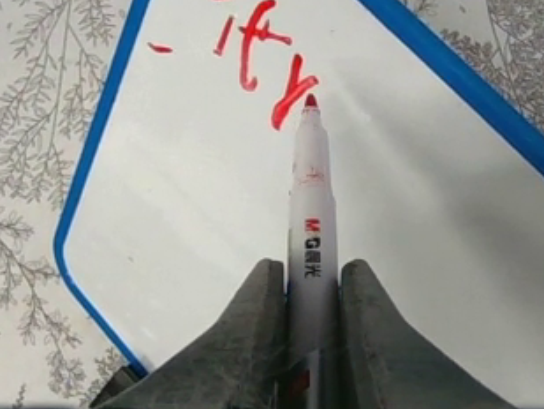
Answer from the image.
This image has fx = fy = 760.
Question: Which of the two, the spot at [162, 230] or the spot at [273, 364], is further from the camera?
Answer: spot at [162, 230]

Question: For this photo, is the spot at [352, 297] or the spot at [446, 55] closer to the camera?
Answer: spot at [352, 297]

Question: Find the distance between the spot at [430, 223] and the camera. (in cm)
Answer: 19.5

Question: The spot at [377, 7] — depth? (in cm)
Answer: 18.0

